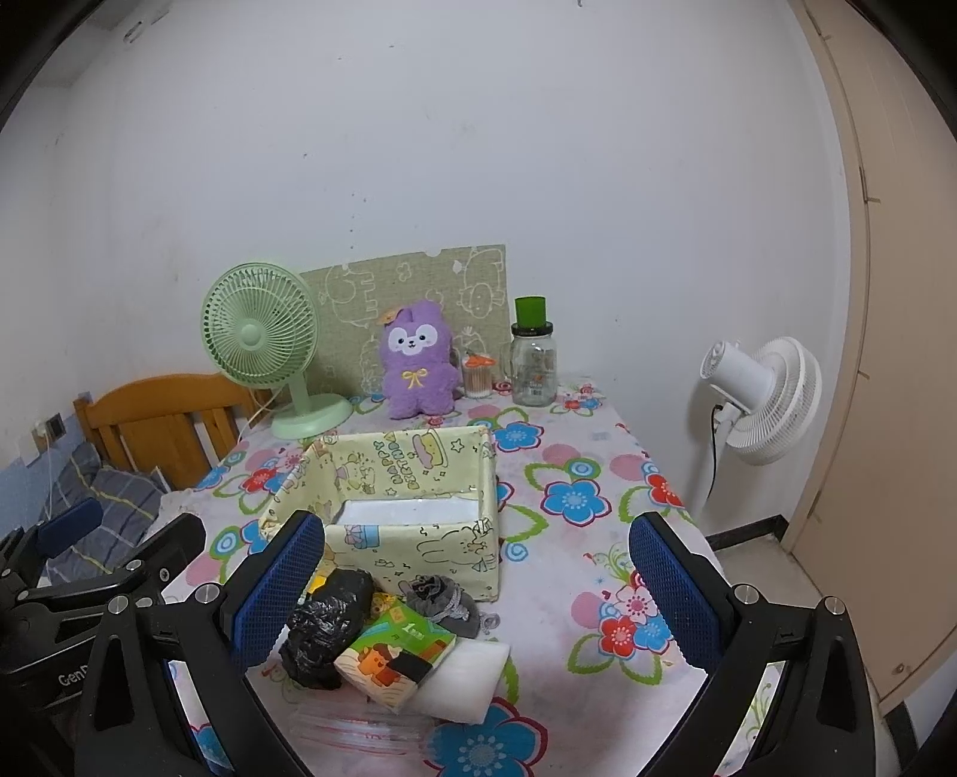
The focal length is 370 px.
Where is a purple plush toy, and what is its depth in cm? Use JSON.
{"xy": [418, 361], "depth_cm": 63.1}
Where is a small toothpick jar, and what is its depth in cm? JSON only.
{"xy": [477, 378], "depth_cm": 68.3}
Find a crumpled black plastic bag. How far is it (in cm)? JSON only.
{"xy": [326, 625], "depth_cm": 20.9}
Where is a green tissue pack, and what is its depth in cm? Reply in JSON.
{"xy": [394, 654], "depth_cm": 19.9}
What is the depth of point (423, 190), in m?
0.611
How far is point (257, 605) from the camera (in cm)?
6.4
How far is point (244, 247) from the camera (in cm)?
63.1
